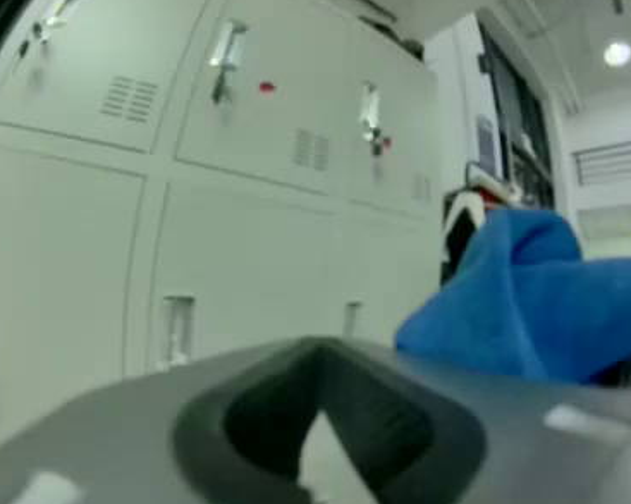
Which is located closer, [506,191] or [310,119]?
[310,119]

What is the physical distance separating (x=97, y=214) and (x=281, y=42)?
1.375 feet

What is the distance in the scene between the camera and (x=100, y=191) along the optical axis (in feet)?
0.891

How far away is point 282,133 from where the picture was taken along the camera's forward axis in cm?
39.3

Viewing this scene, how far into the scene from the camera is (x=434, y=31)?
1211 millimetres

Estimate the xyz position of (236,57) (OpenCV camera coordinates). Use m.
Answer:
(-0.133, -0.316, 0.344)

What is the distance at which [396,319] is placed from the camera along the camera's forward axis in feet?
1.778

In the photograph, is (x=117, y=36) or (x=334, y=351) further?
(x=117, y=36)

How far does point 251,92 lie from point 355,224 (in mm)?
294

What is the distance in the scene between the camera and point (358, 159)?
47.3 cm

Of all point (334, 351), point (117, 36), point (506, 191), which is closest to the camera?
point (334, 351)

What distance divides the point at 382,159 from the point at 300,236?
0.251 m

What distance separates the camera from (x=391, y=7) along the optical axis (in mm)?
1087

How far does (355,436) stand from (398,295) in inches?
18.76

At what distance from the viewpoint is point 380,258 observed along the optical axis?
1.675 ft

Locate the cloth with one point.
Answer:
[545, 296]

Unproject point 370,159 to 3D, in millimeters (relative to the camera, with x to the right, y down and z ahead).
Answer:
(111, -184, 489)

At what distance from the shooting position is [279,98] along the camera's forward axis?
386 millimetres
